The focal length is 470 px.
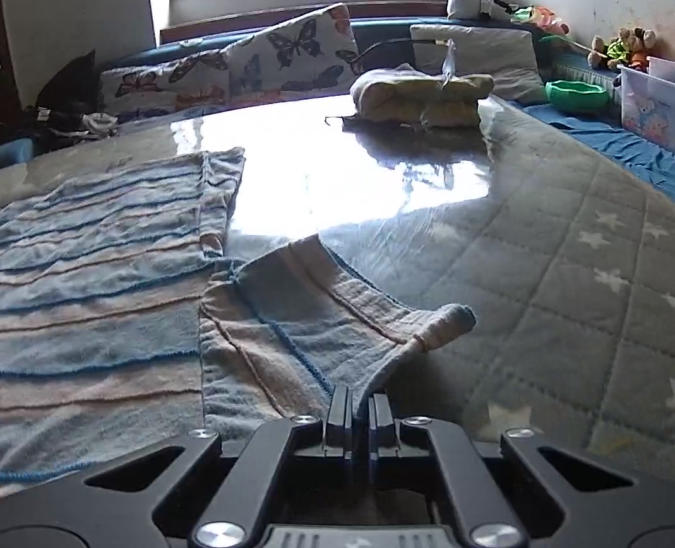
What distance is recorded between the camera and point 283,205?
35.1cm

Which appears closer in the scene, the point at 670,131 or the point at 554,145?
the point at 554,145

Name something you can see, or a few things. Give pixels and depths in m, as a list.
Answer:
- towel (43, 278): 0.291 m
- quilted table (611, 240): 0.277 m

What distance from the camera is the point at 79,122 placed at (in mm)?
1514

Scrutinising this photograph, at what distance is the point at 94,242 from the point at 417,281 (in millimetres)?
244

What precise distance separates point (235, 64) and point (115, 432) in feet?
6.284

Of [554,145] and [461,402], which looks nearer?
[461,402]

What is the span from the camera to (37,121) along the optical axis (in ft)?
4.764

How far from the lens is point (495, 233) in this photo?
0.966 feet

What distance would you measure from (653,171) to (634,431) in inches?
53.05

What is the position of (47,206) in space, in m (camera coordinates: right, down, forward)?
(-0.304, -0.072, 0.419)

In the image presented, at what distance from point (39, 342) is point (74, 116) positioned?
1651mm

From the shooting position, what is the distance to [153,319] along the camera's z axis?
0.240 metres

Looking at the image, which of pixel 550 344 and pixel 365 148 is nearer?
pixel 550 344

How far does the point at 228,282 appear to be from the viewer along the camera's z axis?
0.258m

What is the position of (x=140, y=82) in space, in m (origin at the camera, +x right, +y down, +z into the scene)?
(-0.848, -0.820, 1.768)

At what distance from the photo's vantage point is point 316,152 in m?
0.451

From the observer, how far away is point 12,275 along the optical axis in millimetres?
302
